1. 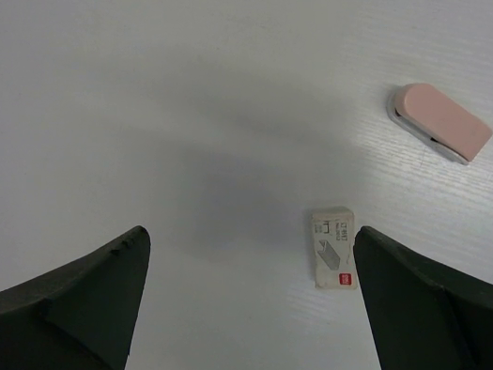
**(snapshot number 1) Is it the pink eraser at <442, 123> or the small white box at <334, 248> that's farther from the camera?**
From the camera's viewpoint, the farther of the pink eraser at <442, 123> and the small white box at <334, 248> is the small white box.

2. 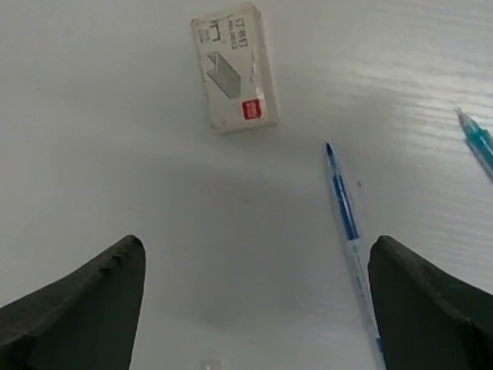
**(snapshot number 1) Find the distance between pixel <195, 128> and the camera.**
The camera's distance to pixel <195, 128> comes out to 11.2 inches.

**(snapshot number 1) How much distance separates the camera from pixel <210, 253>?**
The image puts pixel <210, 253> at a depth of 11.7 inches.

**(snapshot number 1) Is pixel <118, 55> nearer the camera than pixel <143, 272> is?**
No

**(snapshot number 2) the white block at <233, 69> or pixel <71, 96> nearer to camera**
When the white block at <233, 69> and pixel <71, 96> are compared by distance to the camera, the closer is the white block at <233, 69>.

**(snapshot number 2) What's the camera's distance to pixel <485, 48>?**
The distance from the camera to pixel <485, 48> is 8.5 inches.

